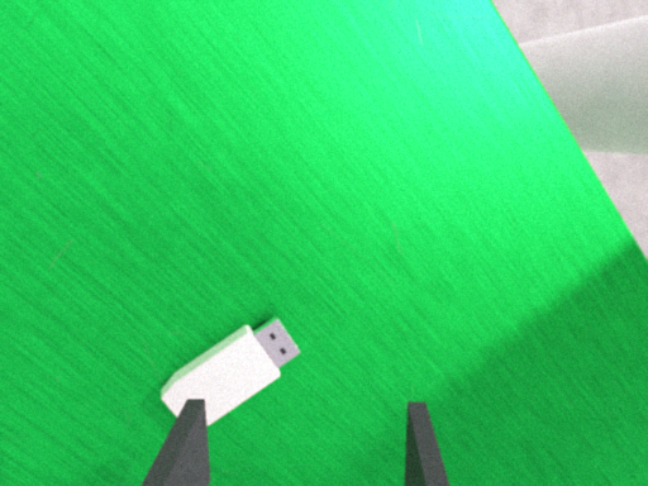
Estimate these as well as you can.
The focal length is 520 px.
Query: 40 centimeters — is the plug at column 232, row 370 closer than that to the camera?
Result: yes
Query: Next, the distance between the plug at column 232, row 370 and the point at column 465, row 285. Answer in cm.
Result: 8.5 centimeters
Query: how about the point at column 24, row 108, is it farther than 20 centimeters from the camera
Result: no
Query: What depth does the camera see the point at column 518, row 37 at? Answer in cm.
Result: 108.9 centimeters
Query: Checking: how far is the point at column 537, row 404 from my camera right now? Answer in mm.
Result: 205 millimeters
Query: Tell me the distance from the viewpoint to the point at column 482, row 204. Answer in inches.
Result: 7.0 inches
